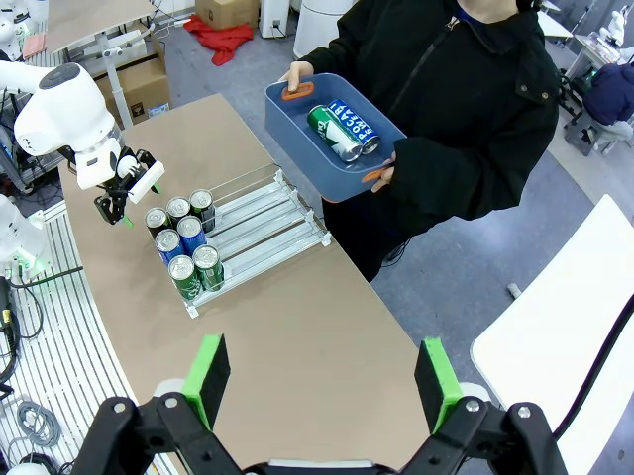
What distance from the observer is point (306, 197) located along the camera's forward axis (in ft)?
6.67

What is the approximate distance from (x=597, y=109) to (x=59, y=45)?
4.00 metres

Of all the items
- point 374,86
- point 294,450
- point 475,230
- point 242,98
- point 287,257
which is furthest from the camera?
point 242,98

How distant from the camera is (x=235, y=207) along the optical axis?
89.3 cm

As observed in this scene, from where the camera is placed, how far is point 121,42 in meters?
1.86

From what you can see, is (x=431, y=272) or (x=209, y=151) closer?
(x=209, y=151)

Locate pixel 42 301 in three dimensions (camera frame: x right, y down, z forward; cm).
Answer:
(-80.5, 16.0, 82.1)

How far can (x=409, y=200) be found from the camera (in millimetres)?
667

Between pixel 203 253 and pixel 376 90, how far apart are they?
19.92 inches

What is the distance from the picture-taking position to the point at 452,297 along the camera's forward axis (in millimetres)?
1863

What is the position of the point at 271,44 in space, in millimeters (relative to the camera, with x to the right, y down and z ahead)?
(-380, -1749, 2715)

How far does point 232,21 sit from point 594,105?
11.069ft

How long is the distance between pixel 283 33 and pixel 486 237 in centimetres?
233.8

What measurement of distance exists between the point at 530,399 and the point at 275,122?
914 mm

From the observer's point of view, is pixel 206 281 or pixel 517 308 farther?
pixel 517 308

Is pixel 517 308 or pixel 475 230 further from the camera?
pixel 475 230

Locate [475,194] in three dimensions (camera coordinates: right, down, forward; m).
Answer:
(0.326, -0.107, 0.673)

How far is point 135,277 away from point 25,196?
5.778 feet

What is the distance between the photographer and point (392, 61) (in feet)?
2.19

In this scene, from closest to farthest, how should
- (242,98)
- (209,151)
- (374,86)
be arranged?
(374,86), (209,151), (242,98)

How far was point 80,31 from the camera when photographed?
1.22 meters

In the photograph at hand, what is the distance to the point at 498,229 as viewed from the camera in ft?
7.01

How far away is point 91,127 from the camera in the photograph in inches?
17.63
